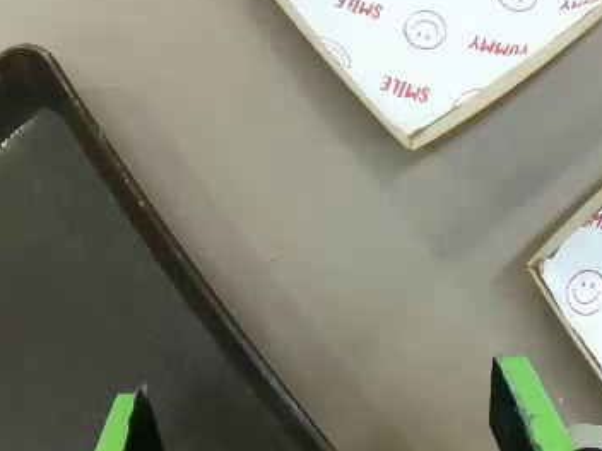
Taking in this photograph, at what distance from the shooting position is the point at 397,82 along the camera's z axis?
0.250 metres

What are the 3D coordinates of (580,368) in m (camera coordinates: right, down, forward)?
(0.112, 0.059, 0.228)

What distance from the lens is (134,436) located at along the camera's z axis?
120 mm

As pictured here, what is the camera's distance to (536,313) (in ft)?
0.765

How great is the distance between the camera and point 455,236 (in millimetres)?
241

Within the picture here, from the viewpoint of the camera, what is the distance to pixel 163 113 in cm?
26.6

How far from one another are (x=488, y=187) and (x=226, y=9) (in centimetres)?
13.9

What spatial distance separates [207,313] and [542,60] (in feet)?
0.564

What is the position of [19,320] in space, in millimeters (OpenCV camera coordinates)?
(-130, 45, 264)

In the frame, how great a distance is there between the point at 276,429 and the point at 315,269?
0.067 m

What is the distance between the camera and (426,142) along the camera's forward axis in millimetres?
236

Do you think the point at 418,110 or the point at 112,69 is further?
the point at 112,69

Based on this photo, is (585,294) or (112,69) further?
(112,69)

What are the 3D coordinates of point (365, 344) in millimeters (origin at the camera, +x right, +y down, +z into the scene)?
(25, 47, 243)

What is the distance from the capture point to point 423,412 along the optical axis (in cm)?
23.6

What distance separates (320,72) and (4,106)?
0.154 meters

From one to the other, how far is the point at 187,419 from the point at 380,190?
12.4 cm

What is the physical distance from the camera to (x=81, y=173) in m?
0.267

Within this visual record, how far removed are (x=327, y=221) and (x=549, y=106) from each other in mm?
104

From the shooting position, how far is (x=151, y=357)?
0.826ft

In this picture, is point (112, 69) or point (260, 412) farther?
point (112, 69)
